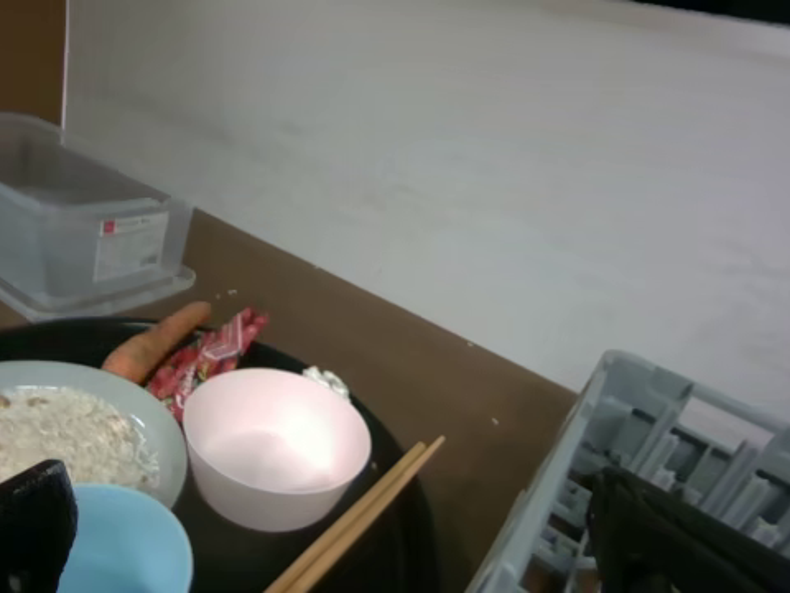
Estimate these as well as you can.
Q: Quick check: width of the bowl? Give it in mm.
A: Around 117 millimeters across.
